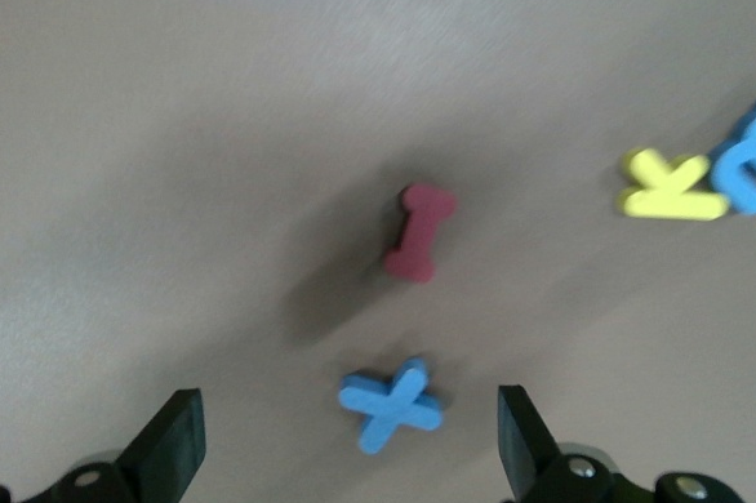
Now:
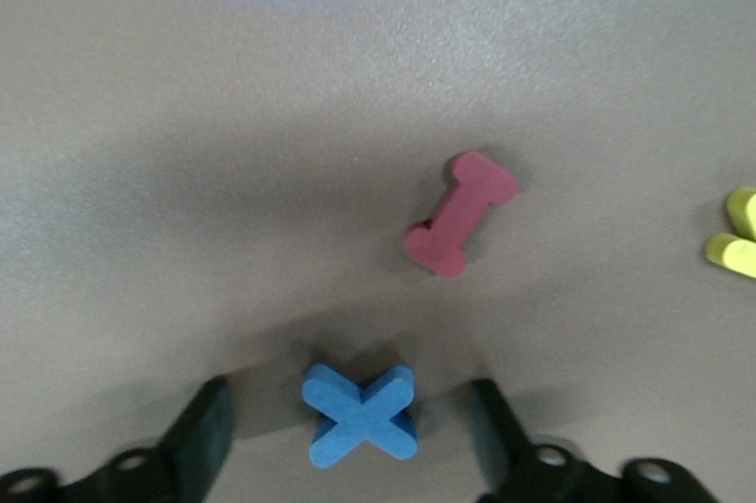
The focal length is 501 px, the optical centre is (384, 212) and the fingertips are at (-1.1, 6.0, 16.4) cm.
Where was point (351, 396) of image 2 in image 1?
[379, 392]
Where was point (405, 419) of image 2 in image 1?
[426, 397]
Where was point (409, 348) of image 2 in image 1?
[414, 341]
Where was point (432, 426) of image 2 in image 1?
[449, 398]
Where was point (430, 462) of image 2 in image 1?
[455, 428]
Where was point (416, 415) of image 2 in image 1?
[433, 392]
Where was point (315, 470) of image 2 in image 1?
[368, 456]
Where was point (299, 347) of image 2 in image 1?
[328, 366]
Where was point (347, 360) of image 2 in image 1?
[369, 365]
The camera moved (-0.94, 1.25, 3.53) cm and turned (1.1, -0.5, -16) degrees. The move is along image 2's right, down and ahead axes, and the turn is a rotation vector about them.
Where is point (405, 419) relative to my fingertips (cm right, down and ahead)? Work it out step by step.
In image 1: (426, 397)
Lens distortion: small
Corrected for the turn = (426, 397) rotated by (-1.1, 0.5, 16) degrees = (376, 413)
Shift in x = 376 - 405 = -29 px
Pixels from centre = 376 - 384 = -8 px
Depth = (focal length × move right - pixels from centre × move ahead) / shift = (501 × (-0.94) - (-8) × 3.53) / (-29) = (-470.94 - (-28.24)) / (-29) = -442.7 / (-29) = 15.3 cm
Right of the camera = (x - centre x) × depth / focal length = (405 - 384) × 15.3 / 501 = 0.6 cm
Down from the camera = (y - centre y) × depth / focal length = (419 - 212) × 15.3 / 501 = 6.3 cm
Offset = (right, down, depth) - fingertips = (0.6, 6.3, 15.3) - (-1.1, 6.0, 16.4) = (1.7, 0.3, -1.1) cm
If I closed now, would that point be between the fingertips? yes
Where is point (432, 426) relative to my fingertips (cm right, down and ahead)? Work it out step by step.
In image 1: (449, 398)
Lens distortion: small
Corrected for the turn = (449, 398) rotated by (-1.1, 0.5, 16) degrees = (398, 420)
Shift in x = 398 - 432 = -34 px
Pixels from centre = 398 - 384 = 14 px
Depth = (focal length × move right - pixels from centre × move ahead) / shift = (501 × (-0.94) - 14 × 3.53) / (-34) = (-470.94 - 49.42) / (-34) = -520.36 / (-34) = 15.3 cm
Right of the camera = (x - centre x) × depth / focal length = (432 - 384) × 15.3 / 501 = 1.5 cm
Down from the camera = (y - centre y) × depth / focal length = (426 - 212) × 15.3 / 501 = 6.5 cm
Offset = (right, down, depth) - fingertips = (1.5, 6.5, 15.3) - (-1.1, 6.0, 16.4) = (2.6, 0.5, -1.1) cm
If I closed now, would that point be between the fingertips? maybe
